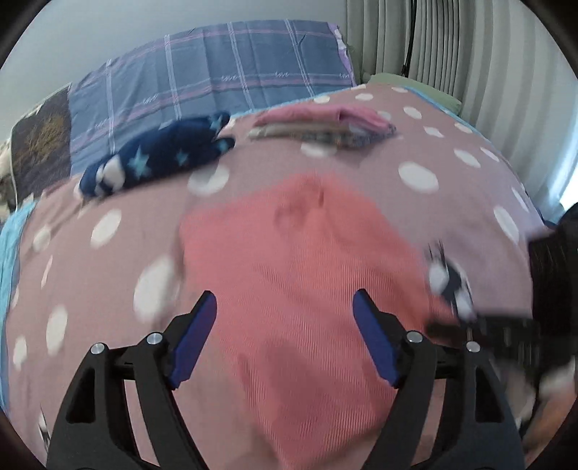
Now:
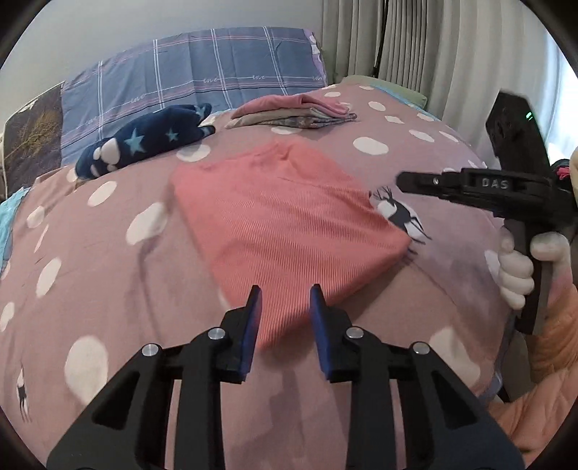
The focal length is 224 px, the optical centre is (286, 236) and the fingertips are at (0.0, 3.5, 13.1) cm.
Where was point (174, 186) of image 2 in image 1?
[184, 241]
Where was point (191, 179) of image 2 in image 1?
[205, 230]
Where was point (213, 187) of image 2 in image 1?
[232, 245]
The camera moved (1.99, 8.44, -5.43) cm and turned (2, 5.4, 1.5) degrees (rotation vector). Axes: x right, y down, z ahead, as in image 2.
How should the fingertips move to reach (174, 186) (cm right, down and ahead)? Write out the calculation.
In image 1: (184, 241)
Lens distortion: too large to triangulate
Depth ~ 28.5 cm
Right of the camera ~ -16.0 cm
Down from the camera ~ -7.1 cm
Offset = (right, down, depth) - fingertips = (-16.0, -7.1, 28.5) - (0.0, 3.5, 13.1) = (-16.0, -10.6, 15.4) cm
If I closed now, would that point be between the fingertips? no
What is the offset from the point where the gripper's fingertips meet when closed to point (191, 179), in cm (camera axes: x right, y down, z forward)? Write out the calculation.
In image 1: (205, 230)
Lens distortion: too large to triangulate
Depth ~ 27.8 cm
Right of the camera ~ -12.9 cm
Down from the camera ~ -7.8 cm
Offset = (right, down, depth) - fingertips = (-12.9, -7.8, 27.8) - (0.0, 3.5, 13.1) = (-12.9, -11.3, 14.7) cm
If I closed now, would that point be between the fingertips? no
